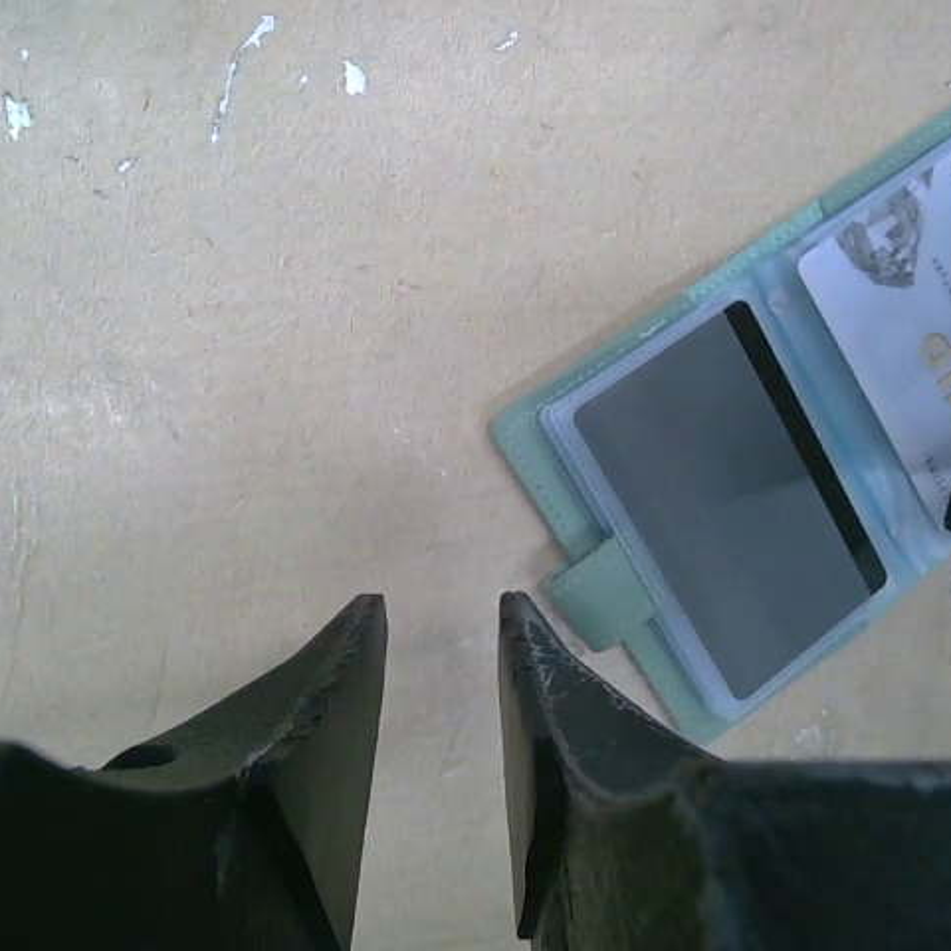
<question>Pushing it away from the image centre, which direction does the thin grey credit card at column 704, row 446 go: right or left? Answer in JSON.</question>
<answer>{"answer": "right"}</answer>
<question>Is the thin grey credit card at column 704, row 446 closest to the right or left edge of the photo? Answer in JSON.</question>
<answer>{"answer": "right"}</answer>
